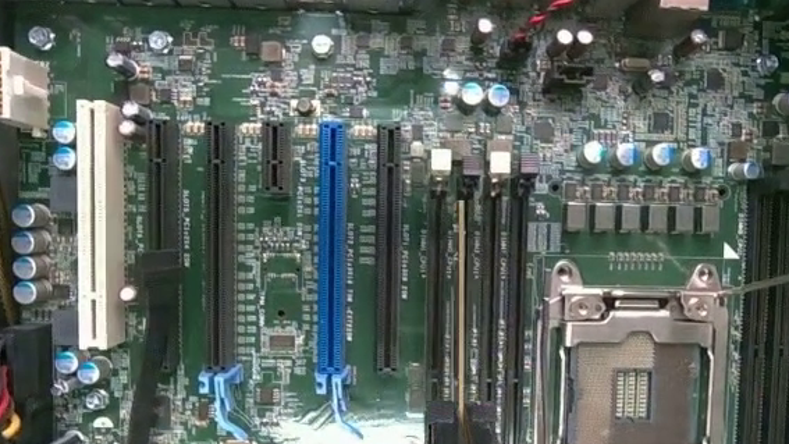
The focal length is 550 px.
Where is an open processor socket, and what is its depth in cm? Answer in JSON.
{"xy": [632, 393], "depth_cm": 21.4}
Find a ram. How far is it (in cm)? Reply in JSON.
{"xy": [462, 315], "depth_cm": 20.7}
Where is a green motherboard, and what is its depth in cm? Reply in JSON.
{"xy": [288, 259], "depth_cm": 20.5}
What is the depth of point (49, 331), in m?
0.20
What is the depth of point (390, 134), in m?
0.20
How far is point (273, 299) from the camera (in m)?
0.20
